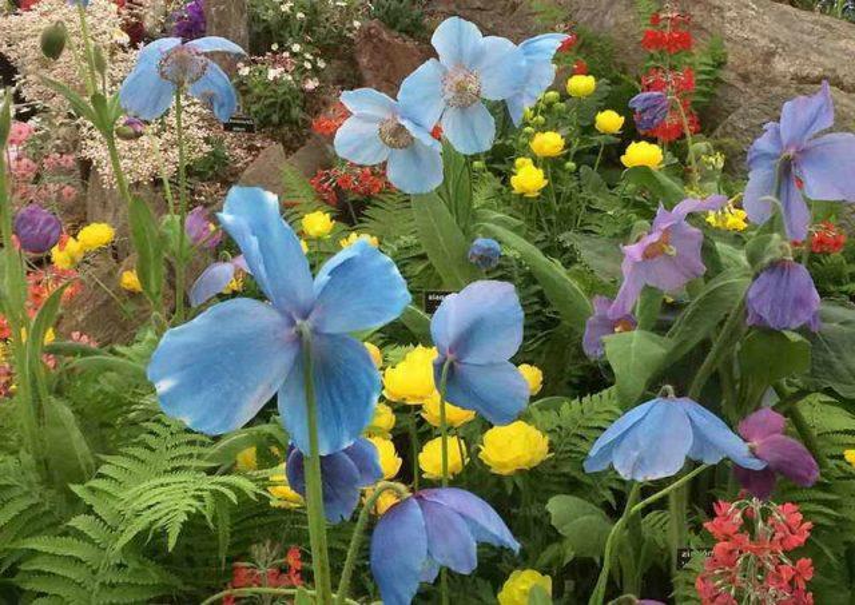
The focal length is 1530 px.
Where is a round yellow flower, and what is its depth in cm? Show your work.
Pixel: (513, 448)
Endpoints: (478, 454), (548, 442)
Size in the image = √((548 − 478)² + (454 − 442)²) = 71 px
Real size ≈ 4.0 cm
Depth = focal length × real size / size in the image = 1530 × 4.0 / 71 = 86.2 cm
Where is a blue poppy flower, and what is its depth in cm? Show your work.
Pixel: (271, 339)
Endpoints: (189, 425), (376, 249)
Size in the image = √((376 − 189)² + (425 − 249)²) = 257 px
Real size ≈ 9.6 cm
Depth = focal length × real size / size in the image = 1530 × 9.6 / 257 = 57.2 cm
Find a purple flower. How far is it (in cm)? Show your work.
Pixel: (664, 254)
Endpoints: (611, 318), (715, 195)
Size in the image = √((715 − 611)² + (318 − 195)²) = 161 px
Real size ≈ 9.1 cm
Depth = focal length × real size / size in the image = 1530 × 9.1 / 161 = 86.5 cm
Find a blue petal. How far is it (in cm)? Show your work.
Pixel: (223, 365)
Endpoints: (160, 406), (287, 321)
Size in the image = √((287 − 160)² + (406 − 321)²) = 153 px
Real size ≈ 5.6 cm
Depth = focal length × real size / size in the image = 1530 × 5.6 / 153 = 56.0 cm
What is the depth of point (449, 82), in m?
1.108
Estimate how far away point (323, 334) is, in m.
0.579
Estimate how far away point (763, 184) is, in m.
0.921
